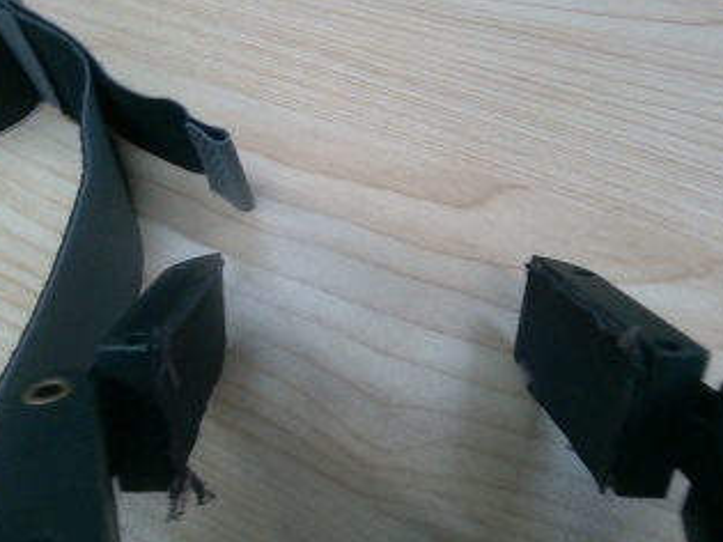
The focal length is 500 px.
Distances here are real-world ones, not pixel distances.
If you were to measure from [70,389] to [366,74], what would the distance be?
12.5 centimetres

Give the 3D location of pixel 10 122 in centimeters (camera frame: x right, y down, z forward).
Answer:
(-9.9, -4.2, 13.2)

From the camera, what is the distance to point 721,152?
14.5 centimetres

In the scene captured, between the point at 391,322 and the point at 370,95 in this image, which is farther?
the point at 370,95

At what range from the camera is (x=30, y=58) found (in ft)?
0.39

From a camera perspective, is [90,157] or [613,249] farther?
[613,249]

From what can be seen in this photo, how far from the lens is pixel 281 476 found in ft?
0.31

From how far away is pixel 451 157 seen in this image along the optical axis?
138 millimetres

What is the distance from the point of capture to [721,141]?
0.482 ft

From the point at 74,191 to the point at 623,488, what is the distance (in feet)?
0.44

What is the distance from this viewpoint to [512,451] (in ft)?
0.33

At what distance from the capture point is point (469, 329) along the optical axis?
114 millimetres

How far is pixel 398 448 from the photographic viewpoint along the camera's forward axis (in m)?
0.10

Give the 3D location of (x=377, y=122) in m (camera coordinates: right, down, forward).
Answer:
(0.004, -0.042, 0.143)

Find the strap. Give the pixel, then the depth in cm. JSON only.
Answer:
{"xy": [95, 237], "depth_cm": 9.0}

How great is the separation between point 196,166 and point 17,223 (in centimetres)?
4.7

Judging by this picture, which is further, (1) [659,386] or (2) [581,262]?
(2) [581,262]
